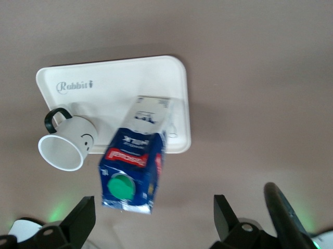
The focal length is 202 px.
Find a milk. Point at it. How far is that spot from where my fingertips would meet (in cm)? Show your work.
Where the fingertips would meet: at (154, 198), depth ~ 16.4 cm
Milk: at (135, 166), depth ~ 25.7 cm
Forward = object depth - fingertip depth = 25.7 - 16.4 = 9.3 cm
Right of the fingertips ~ -3.0 cm
Down from the fingertips ~ -0.7 cm
Straight-line distance = sqrt(forward**2 + right**2 + down**2) = sqrt(9.3**2 + (-3.0)**2 + (-0.7)**2) = 9.8 cm
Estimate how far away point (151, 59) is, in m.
0.366
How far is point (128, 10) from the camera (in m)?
0.333
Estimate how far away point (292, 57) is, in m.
0.335
